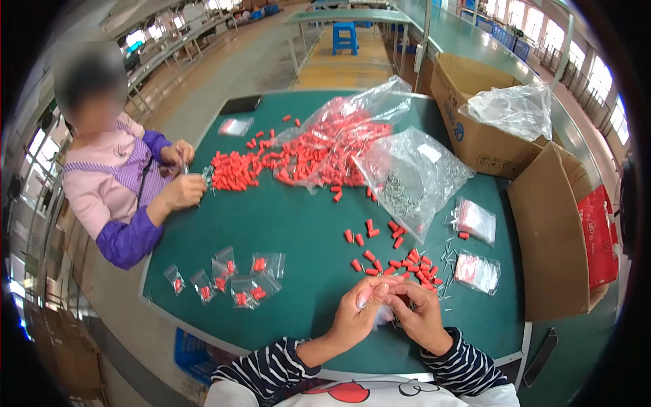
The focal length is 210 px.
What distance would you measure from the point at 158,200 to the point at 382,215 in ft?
1.64

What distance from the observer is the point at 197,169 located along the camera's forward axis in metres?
0.53

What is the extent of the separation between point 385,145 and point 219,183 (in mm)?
406

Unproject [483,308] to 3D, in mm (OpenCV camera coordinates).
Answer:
(330, 203, 285)

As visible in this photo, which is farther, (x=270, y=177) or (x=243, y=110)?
(x=243, y=110)

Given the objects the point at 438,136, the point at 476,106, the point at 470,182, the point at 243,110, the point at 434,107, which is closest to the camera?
the point at 476,106

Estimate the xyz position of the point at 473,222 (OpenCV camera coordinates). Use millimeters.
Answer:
(320, 32, 347)

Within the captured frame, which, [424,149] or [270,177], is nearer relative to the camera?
[424,149]

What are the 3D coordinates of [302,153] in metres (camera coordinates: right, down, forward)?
(-0.042, -0.129, 0.489)

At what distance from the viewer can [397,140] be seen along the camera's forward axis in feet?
1.30

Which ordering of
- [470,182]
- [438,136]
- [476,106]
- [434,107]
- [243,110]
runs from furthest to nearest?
[243,110] > [434,107] > [438,136] > [470,182] > [476,106]

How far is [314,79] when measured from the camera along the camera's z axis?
187.9 cm

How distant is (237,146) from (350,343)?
55.3 cm

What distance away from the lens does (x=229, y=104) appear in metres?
0.65

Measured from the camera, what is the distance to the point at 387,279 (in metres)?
0.27

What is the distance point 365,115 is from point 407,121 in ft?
0.42

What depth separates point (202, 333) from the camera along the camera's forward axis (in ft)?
1.08

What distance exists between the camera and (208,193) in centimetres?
49.5

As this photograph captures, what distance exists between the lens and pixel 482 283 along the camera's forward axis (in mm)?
302

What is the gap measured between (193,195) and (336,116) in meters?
0.40

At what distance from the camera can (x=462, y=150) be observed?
1.336 feet

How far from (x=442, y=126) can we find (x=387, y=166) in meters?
0.29

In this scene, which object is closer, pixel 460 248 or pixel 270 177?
pixel 460 248
